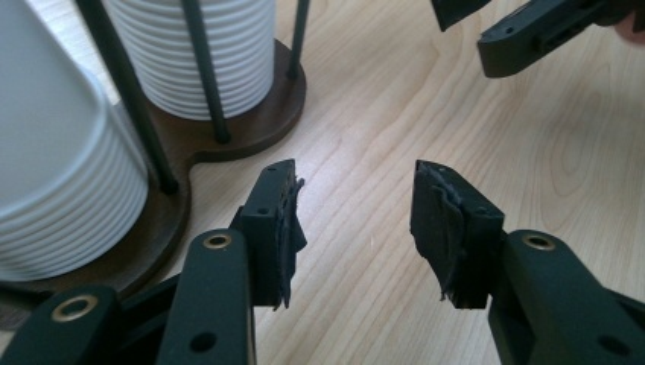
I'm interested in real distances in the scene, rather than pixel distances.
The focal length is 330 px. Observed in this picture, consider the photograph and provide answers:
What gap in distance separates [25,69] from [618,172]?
1.013ft

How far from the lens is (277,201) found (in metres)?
0.080

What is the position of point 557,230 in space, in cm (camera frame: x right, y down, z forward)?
(13.7, 2.8, 19.1)

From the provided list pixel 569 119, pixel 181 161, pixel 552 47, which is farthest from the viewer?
pixel 569 119

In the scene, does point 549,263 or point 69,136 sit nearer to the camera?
point 549,263

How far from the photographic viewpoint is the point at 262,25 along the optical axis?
0.517 ft

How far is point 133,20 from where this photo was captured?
13.5 centimetres

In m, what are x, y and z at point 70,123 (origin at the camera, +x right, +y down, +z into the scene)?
(-0.076, -0.018, 0.099)

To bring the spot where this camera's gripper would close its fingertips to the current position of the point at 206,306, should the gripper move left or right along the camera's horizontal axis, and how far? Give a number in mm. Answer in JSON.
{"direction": "left", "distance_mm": 29}

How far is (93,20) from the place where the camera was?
0.274 feet

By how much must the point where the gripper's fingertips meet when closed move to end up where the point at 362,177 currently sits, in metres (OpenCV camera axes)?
(0.013, -0.011, 0.076)

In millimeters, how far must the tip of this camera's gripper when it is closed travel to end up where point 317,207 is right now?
64

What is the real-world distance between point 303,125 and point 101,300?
0.159 meters

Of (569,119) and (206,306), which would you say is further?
(569,119)

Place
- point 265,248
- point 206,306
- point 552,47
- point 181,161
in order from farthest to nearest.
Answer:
point 181,161, point 552,47, point 265,248, point 206,306

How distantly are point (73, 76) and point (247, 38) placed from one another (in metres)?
0.075

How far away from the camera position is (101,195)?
118mm

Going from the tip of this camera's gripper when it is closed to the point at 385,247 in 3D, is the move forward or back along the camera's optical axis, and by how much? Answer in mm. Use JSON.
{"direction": "forward", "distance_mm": 57}

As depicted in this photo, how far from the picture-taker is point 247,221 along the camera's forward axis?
0.074 metres

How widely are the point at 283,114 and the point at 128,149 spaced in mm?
86

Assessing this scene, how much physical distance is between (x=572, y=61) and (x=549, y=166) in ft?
0.434

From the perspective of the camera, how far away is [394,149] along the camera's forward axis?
8.03 inches

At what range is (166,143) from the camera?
0.170m

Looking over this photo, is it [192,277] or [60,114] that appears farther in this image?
[60,114]

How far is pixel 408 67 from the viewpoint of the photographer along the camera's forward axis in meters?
0.246

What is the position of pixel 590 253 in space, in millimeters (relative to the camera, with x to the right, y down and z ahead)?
(152, 40, 186)

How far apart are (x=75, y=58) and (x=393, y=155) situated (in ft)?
0.683
